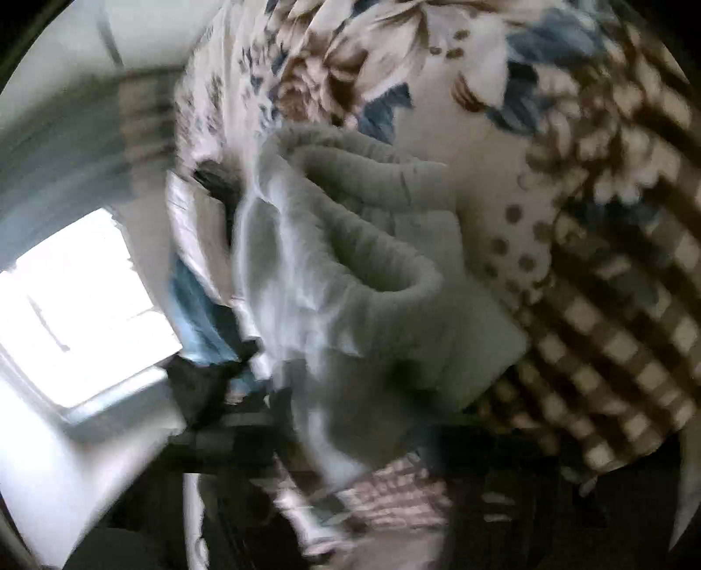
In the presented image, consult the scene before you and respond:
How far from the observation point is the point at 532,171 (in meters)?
0.118

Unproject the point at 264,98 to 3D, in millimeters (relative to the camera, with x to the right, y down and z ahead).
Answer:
(-133, -316, 321)

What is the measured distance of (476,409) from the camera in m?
0.219

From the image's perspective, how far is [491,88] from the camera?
11.0 cm

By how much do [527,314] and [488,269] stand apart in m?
0.042

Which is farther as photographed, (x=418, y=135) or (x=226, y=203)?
(x=226, y=203)

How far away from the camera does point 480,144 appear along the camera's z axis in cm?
13.7

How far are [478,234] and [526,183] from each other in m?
0.053

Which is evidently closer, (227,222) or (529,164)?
(529,164)

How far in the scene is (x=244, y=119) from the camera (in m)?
0.409

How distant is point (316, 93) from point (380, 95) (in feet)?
0.336

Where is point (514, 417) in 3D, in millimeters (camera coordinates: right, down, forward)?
(141, 100, 185)

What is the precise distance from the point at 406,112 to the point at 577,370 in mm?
224

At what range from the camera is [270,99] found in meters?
0.308

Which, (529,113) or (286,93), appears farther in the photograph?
(286,93)

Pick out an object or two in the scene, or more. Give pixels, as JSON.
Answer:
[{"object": "pants", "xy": [350, 262]}, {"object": "bright window", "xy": [83, 307]}]

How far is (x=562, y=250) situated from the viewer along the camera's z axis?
12.2 cm

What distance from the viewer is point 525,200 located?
130 millimetres
